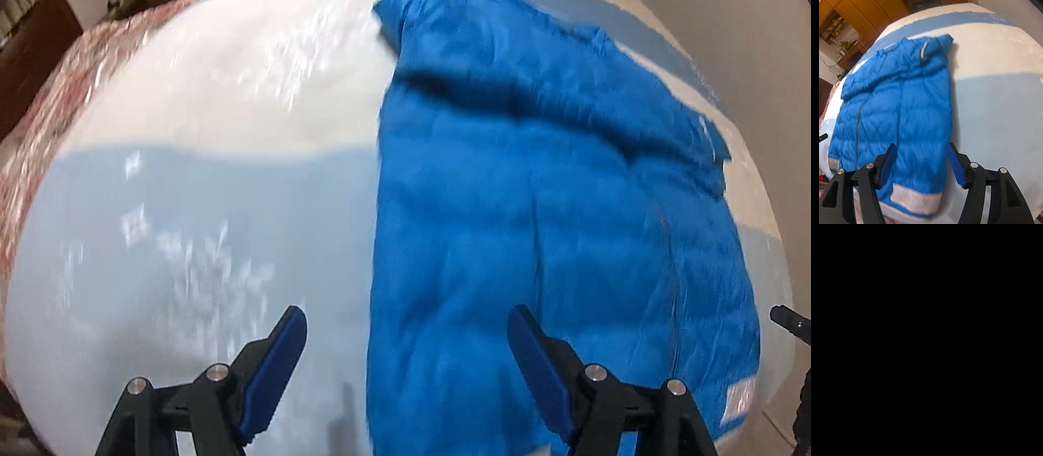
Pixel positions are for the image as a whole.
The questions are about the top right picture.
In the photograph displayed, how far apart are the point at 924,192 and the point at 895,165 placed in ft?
0.243

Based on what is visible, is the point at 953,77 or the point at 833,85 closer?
the point at 953,77

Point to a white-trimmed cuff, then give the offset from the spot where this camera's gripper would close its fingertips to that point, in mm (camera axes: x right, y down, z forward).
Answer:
(925,50), offset (-1, -209, 124)

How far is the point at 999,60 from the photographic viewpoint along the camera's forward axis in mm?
218

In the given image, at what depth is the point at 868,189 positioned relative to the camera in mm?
43

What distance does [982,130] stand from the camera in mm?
174

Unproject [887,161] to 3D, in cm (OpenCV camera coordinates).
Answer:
(-3.7, 4.3, 7.9)

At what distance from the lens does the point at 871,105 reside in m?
0.249

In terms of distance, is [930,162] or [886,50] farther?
[886,50]

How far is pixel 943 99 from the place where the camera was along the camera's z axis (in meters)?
0.201

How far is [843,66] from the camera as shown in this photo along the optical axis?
1.934 m

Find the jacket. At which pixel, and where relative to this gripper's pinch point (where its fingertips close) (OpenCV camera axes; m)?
[896,107], offset (-0.066, -0.054, 0.095)

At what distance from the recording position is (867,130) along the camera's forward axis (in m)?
0.223

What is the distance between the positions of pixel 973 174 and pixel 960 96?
0.171 metres

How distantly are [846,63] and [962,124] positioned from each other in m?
3.139

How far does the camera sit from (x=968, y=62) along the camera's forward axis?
0.806ft

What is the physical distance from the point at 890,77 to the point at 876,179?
272mm

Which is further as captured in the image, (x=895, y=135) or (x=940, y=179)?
(x=895, y=135)

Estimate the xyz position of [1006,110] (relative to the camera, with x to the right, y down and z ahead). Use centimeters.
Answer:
(14.8, -0.5, 16.9)
